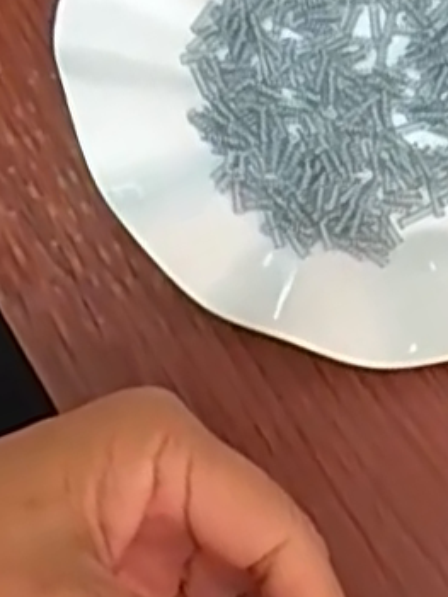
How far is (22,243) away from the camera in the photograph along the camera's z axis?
0.310 m

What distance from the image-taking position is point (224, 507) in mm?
219

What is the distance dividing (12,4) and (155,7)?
0.172ft

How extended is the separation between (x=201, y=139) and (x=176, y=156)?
0.036ft

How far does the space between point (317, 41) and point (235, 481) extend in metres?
0.155

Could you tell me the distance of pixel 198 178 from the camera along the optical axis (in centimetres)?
29.5

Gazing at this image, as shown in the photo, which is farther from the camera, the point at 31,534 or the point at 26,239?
the point at 26,239

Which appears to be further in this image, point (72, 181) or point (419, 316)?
point (72, 181)

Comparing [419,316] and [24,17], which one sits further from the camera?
[24,17]

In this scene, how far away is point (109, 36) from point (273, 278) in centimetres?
9.0

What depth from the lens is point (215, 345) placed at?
29.4 cm

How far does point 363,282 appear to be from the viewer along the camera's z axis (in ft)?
0.934

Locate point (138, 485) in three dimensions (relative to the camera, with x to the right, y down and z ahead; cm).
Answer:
(-1.8, 3.9, 21.6)

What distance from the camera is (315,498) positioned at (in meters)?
0.284

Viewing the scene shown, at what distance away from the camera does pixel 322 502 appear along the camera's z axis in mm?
284

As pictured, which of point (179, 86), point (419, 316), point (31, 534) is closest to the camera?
point (31, 534)

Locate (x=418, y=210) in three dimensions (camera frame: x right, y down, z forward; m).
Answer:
(0.058, -0.026, 0.299)

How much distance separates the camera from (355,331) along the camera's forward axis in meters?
0.274

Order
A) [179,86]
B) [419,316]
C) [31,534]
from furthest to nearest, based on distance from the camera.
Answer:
[179,86] → [419,316] → [31,534]

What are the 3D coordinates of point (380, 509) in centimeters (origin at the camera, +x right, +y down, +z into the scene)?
(4.4, 5.9, 28.0)

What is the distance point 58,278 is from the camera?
11.93 inches

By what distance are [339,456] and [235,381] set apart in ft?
0.120

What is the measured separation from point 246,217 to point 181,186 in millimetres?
20
